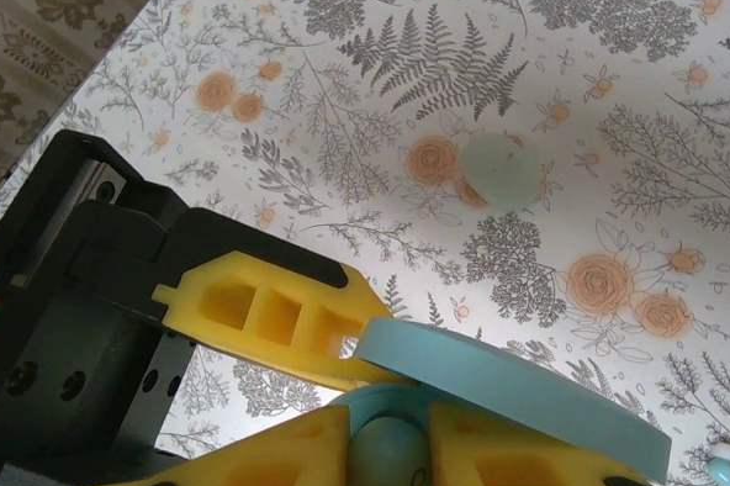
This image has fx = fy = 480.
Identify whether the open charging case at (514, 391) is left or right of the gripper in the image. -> right
